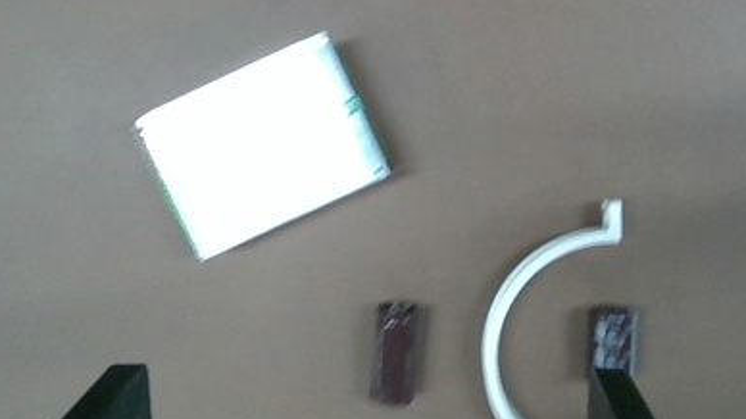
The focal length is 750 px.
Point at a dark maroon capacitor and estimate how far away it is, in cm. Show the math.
Position in the image: (398, 321)
Opposite edges: (391, 405), (400, 303)
Size in pixels = √((400 − 391)² + (405 − 303)²) = 102 px
True size ≈ 6.5 cm
Depth = focal length × true size / size in pixels = 750 × 6.5 / 102 = 47.8 cm
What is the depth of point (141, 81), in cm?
50.5
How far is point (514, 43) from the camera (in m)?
0.494
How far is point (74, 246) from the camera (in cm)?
50.9
